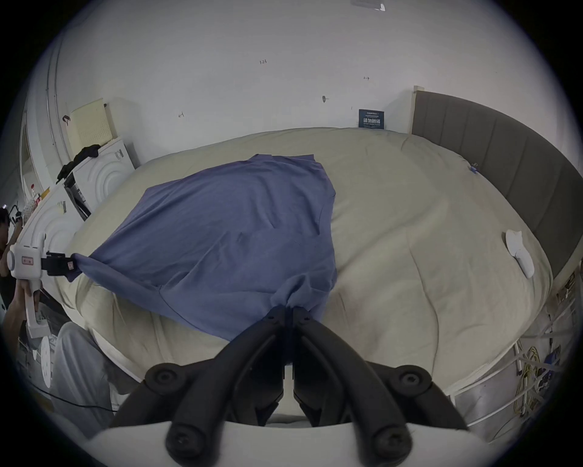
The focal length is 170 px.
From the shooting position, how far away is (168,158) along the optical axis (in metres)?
0.88

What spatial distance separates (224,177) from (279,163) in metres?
0.14

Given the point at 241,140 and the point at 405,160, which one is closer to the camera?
the point at 405,160

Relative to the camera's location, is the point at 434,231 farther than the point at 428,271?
Yes

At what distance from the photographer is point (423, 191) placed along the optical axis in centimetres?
32.9

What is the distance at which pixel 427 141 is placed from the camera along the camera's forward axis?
624 millimetres

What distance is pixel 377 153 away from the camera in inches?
19.78

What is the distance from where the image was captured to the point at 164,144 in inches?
39.61

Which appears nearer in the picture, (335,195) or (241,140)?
(335,195)

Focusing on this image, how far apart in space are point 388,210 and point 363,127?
0.93 m

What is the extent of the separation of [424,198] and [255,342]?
420 millimetres

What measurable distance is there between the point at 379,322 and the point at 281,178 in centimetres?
32.2

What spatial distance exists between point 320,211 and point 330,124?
3.059ft

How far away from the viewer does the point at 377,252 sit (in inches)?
9.37

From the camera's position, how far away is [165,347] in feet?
0.54

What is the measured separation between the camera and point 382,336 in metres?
0.16

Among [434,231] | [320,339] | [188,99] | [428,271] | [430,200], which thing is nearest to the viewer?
[320,339]

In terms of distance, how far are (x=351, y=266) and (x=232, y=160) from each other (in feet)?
1.83

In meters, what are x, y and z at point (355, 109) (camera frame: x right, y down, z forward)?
(0.398, -0.772, 0.846)

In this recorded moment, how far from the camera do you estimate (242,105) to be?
0.86 m

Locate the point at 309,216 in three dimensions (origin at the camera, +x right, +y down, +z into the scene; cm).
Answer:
(2.9, -3.0, 28.4)

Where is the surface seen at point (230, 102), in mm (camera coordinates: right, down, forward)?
(-387, -830, 837)

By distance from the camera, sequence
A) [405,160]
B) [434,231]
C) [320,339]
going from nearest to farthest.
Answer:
[320,339] < [434,231] < [405,160]
